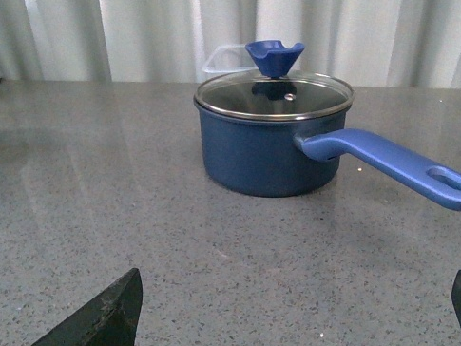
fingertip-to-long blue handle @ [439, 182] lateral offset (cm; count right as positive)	10.0
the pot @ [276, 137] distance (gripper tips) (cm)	26.4
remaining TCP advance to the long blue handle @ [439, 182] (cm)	12.3
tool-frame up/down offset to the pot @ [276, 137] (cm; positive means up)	-6.1
